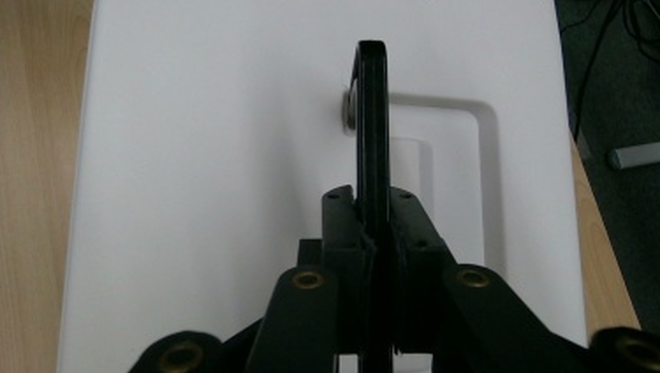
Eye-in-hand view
Q: From where this photo was taken, how far away is the spot at pixel (458, 347)?
A: ~6.3 cm.
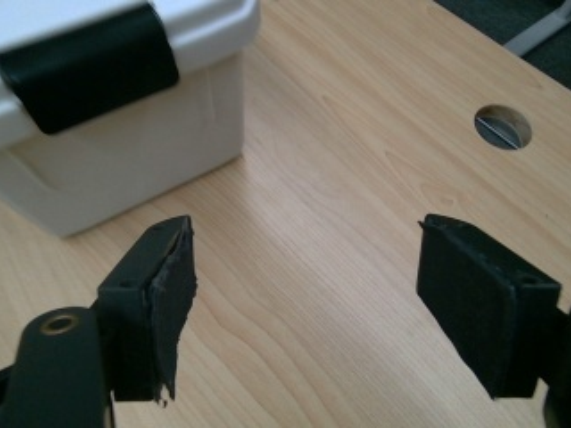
Q: From where this photo was taken, how far away is the spot at pixel (480, 407)?
A: ~24.0 cm.
